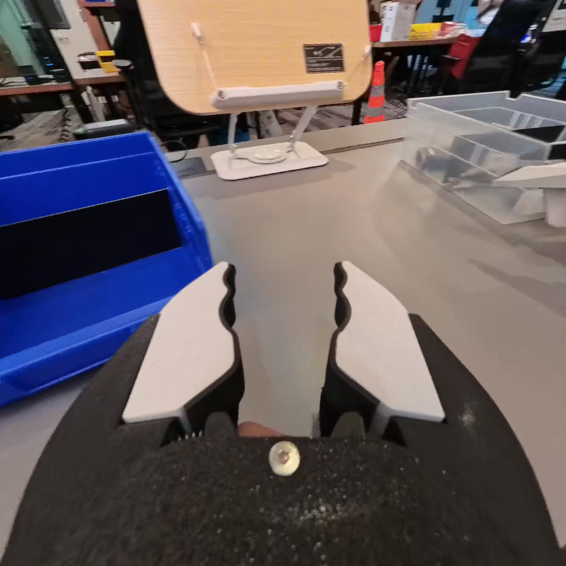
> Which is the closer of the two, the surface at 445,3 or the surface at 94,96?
The surface at 94,96.
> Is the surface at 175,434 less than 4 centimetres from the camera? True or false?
False.
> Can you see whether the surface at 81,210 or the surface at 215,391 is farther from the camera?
The surface at 81,210.
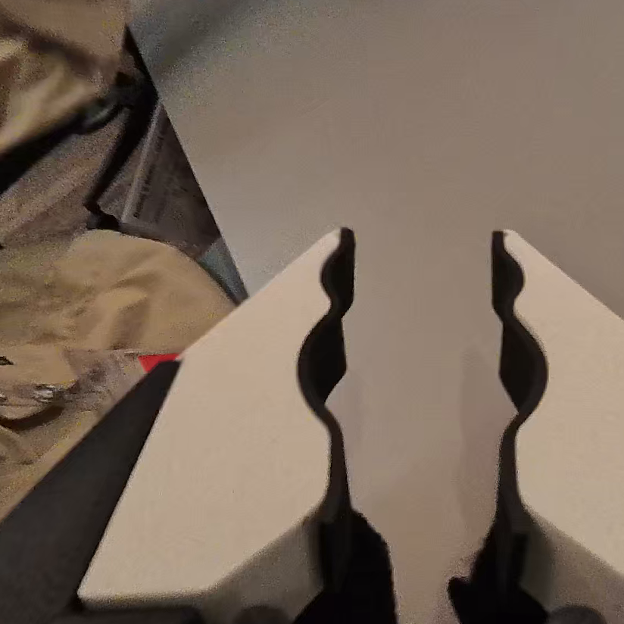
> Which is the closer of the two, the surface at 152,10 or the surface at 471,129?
The surface at 471,129.
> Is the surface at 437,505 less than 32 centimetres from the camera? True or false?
True.
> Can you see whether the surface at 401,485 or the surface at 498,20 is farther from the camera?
The surface at 498,20.
